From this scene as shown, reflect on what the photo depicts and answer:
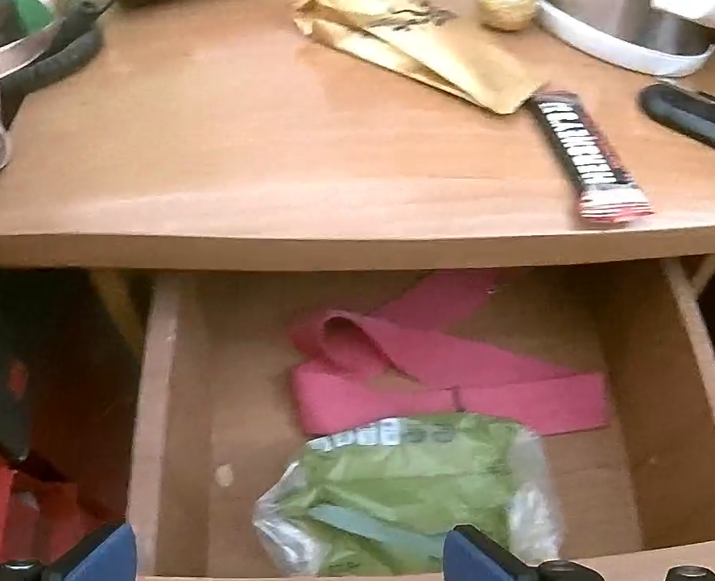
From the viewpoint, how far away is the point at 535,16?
13.53 inches

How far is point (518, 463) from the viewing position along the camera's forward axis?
13.77 inches

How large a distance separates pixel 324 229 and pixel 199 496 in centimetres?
18.3

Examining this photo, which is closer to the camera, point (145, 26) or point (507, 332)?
point (145, 26)

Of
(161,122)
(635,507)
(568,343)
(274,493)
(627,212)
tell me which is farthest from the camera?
(568,343)

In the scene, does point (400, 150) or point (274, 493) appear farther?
point (274, 493)

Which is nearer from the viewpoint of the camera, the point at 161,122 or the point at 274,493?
the point at 161,122

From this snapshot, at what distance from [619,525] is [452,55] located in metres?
0.306

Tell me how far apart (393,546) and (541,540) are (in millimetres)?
86

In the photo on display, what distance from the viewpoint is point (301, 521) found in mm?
316

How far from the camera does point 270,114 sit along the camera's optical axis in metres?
0.280

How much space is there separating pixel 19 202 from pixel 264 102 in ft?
0.416

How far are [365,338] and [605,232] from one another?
0.199 meters

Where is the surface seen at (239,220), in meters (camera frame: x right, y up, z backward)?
(-0.047, 0.029, -0.242)

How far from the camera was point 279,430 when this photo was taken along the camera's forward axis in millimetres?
384

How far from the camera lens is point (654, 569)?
189 mm

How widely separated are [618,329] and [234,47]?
0.314 m

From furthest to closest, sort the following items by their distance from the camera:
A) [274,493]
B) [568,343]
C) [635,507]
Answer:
[568,343] → [635,507] → [274,493]

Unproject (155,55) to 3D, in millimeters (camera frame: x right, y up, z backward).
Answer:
(-112, 142, -320)

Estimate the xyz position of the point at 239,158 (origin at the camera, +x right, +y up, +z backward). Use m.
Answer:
(-0.051, 0.060, -0.262)

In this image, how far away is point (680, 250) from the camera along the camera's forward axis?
0.875 ft

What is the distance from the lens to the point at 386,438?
1.157 feet

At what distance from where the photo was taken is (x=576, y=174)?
0.828 ft
